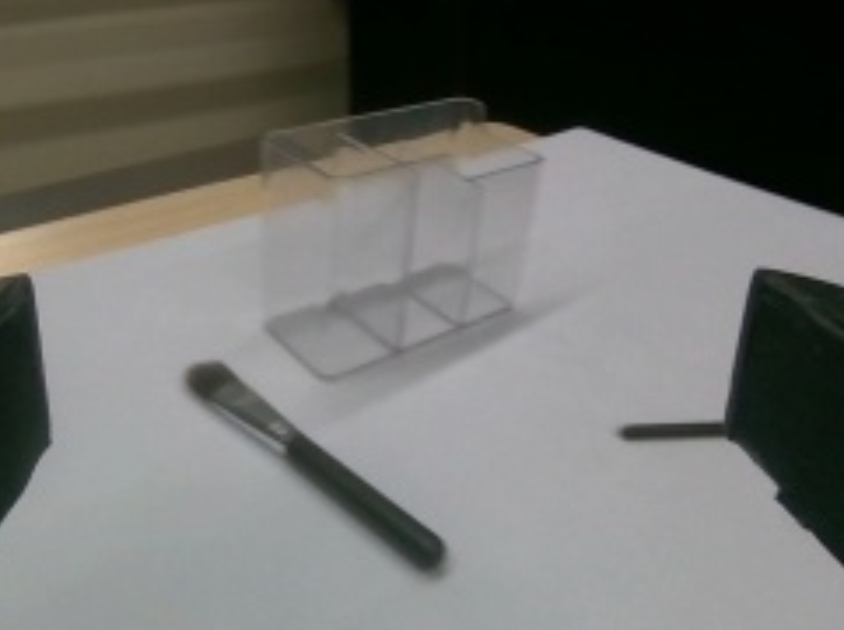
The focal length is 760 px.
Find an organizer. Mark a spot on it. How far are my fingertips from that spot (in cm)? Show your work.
Where the fingertips would meet: at (377, 306), depth ≈ 11.4 cm
Organizer: at (400, 229), depth ≈ 32.7 cm
Ahead = object depth - fingertip depth = 32.7 - 11.4 = 21.3 cm
Right of the fingertips ≈ 2.8 cm
Down from the fingertips ≈ -1.9 cm
Total distance = sqrt(ahead^2 + right^2 + down^2) = sqrt(21.3^2 + 2.8^2 + (-1.9)^2) = 21.6 cm
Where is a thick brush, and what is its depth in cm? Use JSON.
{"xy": [316, 463], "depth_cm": 28.7}
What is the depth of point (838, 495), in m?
0.075
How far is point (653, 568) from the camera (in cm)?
25.9
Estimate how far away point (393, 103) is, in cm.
151.4
